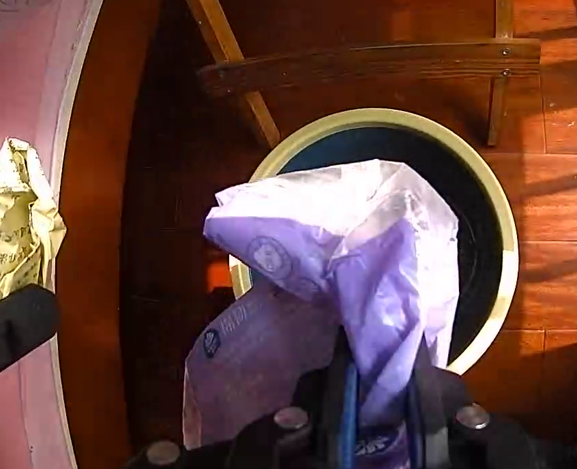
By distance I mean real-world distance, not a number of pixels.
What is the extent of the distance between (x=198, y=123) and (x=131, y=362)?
473mm

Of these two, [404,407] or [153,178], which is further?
[153,178]

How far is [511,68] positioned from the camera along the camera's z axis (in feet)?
1.23

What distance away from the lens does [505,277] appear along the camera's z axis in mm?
275

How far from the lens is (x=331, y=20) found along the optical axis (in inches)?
24.75

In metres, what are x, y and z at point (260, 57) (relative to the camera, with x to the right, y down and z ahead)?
(-0.041, -0.215, 0.481)

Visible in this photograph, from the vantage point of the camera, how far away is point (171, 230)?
0.73 meters

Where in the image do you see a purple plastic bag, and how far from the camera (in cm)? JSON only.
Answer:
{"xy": [371, 263], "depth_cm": 10.3}

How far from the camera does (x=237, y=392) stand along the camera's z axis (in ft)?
0.49

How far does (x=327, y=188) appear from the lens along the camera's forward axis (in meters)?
0.12

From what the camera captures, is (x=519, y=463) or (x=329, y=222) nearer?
(x=519, y=463)

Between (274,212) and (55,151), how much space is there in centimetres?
45.2

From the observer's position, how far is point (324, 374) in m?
0.10

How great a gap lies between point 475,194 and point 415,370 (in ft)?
0.83

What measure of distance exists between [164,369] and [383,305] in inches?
28.44

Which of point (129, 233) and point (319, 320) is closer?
point (319, 320)

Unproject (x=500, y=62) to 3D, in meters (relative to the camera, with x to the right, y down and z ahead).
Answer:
(0.218, -0.186, 0.374)

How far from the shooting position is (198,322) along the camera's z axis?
27.36 inches
